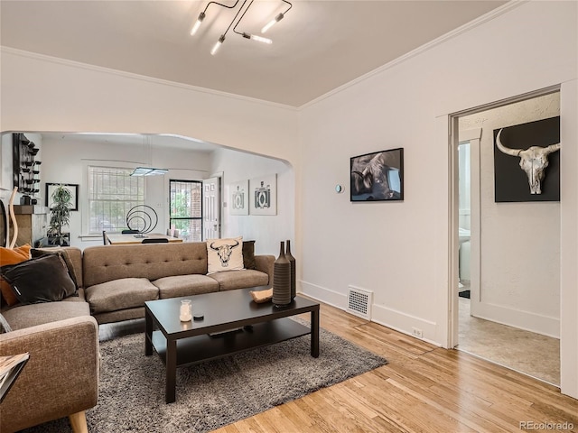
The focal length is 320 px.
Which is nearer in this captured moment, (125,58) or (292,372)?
(292,372)

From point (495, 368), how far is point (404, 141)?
209cm

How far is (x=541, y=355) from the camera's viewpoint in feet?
8.82

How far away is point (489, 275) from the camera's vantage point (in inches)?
142

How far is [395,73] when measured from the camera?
3.31m

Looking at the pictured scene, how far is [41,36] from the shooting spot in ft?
9.34

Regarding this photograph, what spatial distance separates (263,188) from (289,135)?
1.26 m

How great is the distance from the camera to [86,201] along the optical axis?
22.4ft

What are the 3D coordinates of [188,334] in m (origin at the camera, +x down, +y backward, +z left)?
(0.73, -2.01, 0.62)

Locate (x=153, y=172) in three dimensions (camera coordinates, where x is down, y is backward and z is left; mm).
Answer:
(-806, -5973, 2502)

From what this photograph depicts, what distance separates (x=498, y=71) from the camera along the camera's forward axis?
2.47 meters

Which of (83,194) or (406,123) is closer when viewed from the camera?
(406,123)

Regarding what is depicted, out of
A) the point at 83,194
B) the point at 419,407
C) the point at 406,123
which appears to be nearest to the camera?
the point at 419,407

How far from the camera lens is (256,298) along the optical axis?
102 inches

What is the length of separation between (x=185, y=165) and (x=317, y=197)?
475 centimetres

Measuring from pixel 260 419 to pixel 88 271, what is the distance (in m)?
2.44

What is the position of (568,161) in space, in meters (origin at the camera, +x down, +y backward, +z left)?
(-0.36, -2.09, -1.80)

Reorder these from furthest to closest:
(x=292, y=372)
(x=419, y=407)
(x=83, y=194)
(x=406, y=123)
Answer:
(x=83, y=194) → (x=406, y=123) → (x=292, y=372) → (x=419, y=407)

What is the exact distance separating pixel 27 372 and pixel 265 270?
2.73 metres

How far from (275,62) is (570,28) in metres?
2.33

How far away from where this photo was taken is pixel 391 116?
11.0 feet

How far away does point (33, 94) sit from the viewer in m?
3.21

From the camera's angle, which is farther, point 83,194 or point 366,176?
point 83,194
